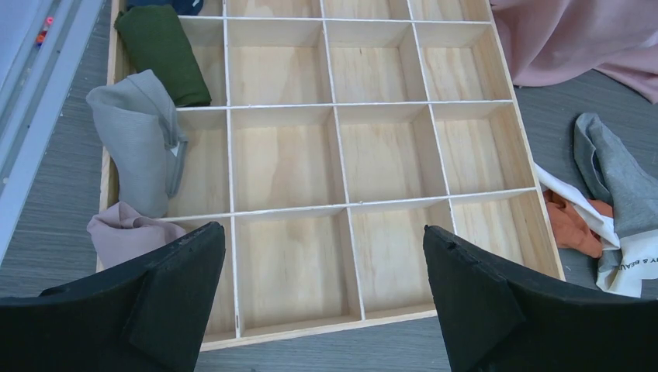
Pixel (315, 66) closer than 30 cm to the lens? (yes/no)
No.
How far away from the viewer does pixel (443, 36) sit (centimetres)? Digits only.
43.3
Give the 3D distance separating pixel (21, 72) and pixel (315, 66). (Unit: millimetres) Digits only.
309
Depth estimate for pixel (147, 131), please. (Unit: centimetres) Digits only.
27.5
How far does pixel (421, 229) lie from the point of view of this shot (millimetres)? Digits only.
382
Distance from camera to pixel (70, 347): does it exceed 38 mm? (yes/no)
Yes.
